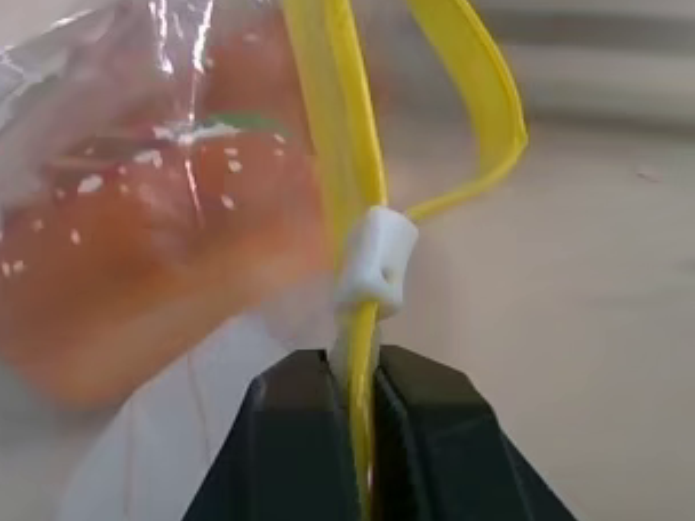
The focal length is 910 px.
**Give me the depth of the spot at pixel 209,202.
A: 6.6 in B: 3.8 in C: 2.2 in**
A

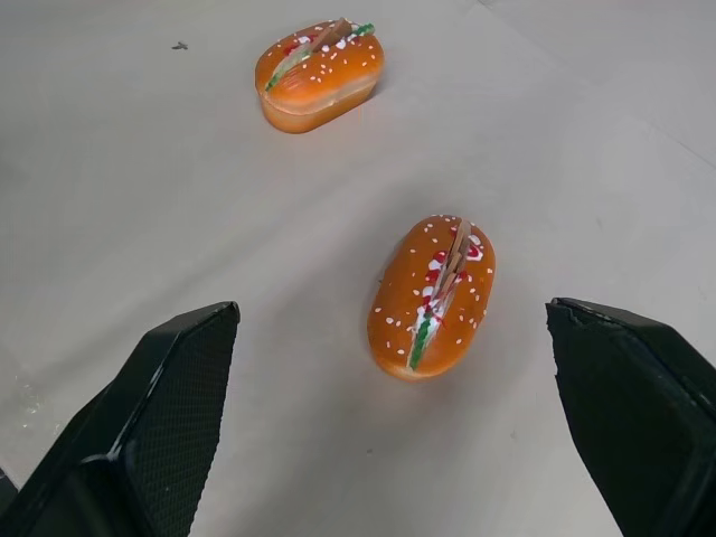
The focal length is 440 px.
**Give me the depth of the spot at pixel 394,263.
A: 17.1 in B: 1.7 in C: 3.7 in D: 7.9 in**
D

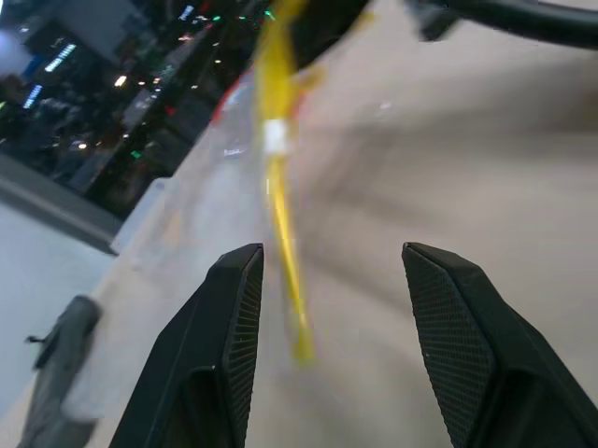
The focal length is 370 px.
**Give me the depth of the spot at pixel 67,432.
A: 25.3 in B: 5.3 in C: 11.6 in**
C

